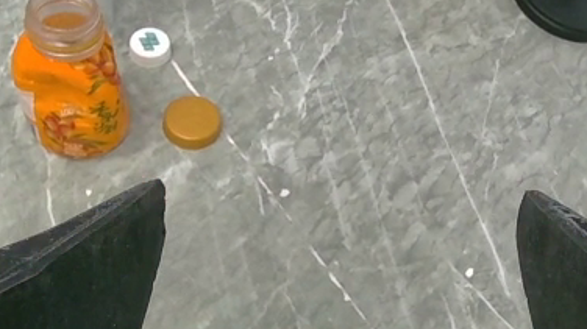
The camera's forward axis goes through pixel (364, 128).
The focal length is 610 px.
Describe the squat orange bottle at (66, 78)'s position with the gripper's fingertips as the reference point: three values x, y, z in metres, camera axes x right, y down, z forward. (-0.163, -0.046, 0.195)
